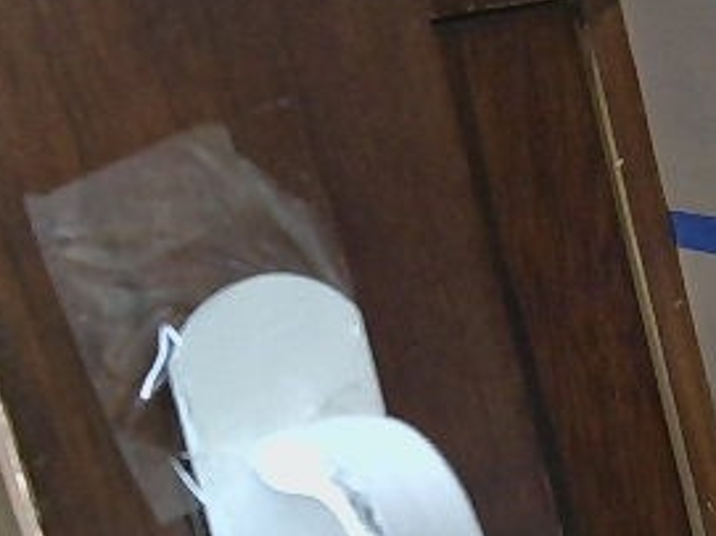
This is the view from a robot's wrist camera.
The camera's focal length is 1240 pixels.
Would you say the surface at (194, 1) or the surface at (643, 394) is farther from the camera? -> the surface at (643, 394)
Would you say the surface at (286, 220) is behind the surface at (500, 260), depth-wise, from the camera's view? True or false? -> false
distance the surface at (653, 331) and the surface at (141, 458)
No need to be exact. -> 177 millimeters
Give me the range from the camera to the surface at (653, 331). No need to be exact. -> 315 millimeters
